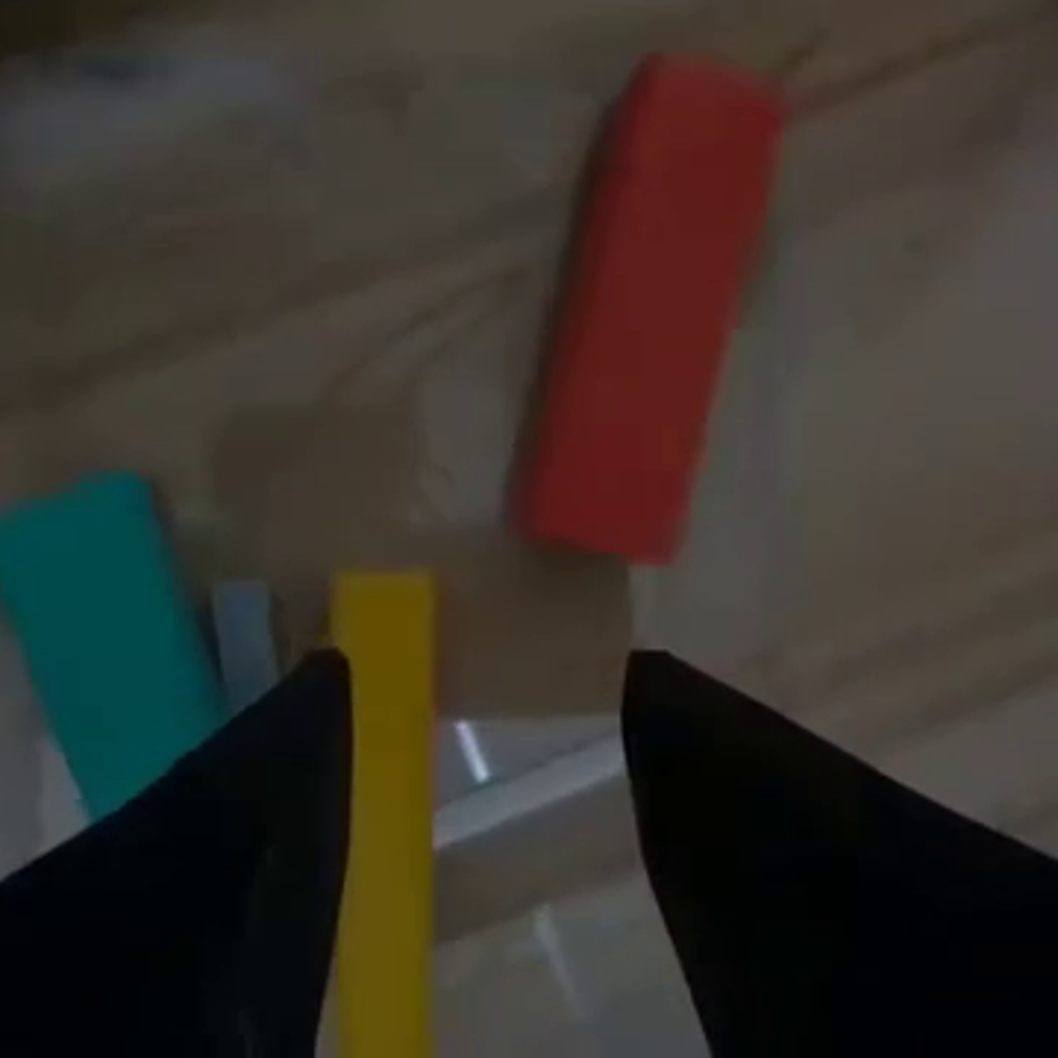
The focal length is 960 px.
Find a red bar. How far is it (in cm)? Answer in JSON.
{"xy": [650, 310], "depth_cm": 15.0}
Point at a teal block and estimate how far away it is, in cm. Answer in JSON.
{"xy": [95, 639], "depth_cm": 14.5}
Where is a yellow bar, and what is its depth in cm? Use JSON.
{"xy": [383, 794], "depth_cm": 13.4}
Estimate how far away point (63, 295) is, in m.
0.157
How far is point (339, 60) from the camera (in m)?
0.158
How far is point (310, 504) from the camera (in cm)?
16.3
